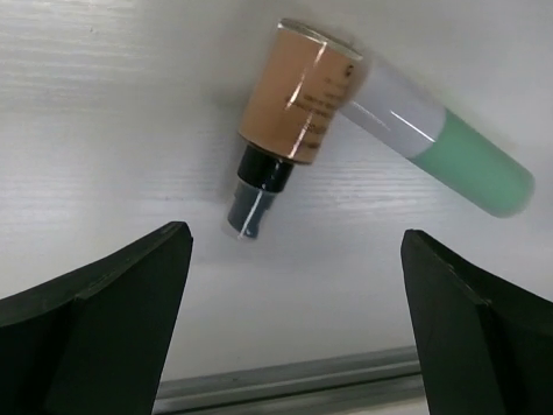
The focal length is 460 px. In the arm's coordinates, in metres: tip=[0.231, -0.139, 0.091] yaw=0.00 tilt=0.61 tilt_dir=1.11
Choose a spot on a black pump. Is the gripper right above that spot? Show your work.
Black pump: pixel (264, 169)
Going straight down, the gripper lands at: (262, 183)
Offset right in the image: about 0.001 m
Offset up in the image: about 0.006 m
Image right, in the arm's axes = (cos(yaw), sin(yaw)) = (cos(0.00), sin(0.00)) = (1.000, 0.000)
Image up, in the arm's axes = (-sin(yaw), cos(yaw)) = (0.000, 1.000)
Move = offset right * image right + offset up * image up = 0.001 * (1.000, 0.000) + 0.006 * (0.000, 1.000) = (0.001, 0.006) m
Goal = tip + move = (0.231, -0.139) + (0.001, 0.006) = (0.232, -0.133) m
Length of the move = sqrt(0.001^2 + 0.006^2) = 0.006 m
Lined up (within 0.02 m)? 0.006 < 0.02, so yes
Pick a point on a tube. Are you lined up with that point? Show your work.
Tube: pixel (452, 150)
Going straight down, the gripper lands at: (262, 183)
Offset right in the image: about 0.090 m
Offset up in the image: about 0.009 m
Image right, in the arm's axes = (cos(yaw), sin(yaw)) = (cos(0.00), sin(0.00)) = (1.000, 0.000)
Image up, in the arm's axes = (-sin(yaw), cos(yaw)) = (0.000, 1.000)
Move = offset right * image right + offset up * image up = 0.090 * (1.000, 0.000) + 0.009 * (0.000, 1.000) = (0.090, 0.009) m
Goal = tip + move = (0.231, -0.139) + (0.090, 0.009) = (0.321, -0.130) m
Length of the move = sqrt(0.090^2 + 0.009^2) = 0.090 m
Lined up (within 0.02 m)? 0.090 >= 0.02, so no
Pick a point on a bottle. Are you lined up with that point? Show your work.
Bottle: pixel (298, 98)
Going straight down, the gripper lands at: (262, 183)
Offset right in the image: about 0.014 m
Offset up in the image: about 0.037 m
Image right, in the arm's axes = (cos(yaw), sin(yaw)) = (cos(0.00), sin(0.00)) = (1.000, 0.000)
Image up, in the arm's axes = (-sin(yaw), cos(yaw)) = (0.000, 1.000)
Move = offset right * image right + offset up * image up = 0.014 * (1.000, 0.000) + 0.037 * (0.000, 1.000) = (0.014, 0.037) m
Goal = tip + move = (0.231, -0.139) + (0.014, 0.037) = (0.245, -0.102) m
Length of the move = sqrt(0.014^2 + 0.037^2) = 0.040 m
Lined up (within 0.02 m)? 0.040 >= 0.02, so no
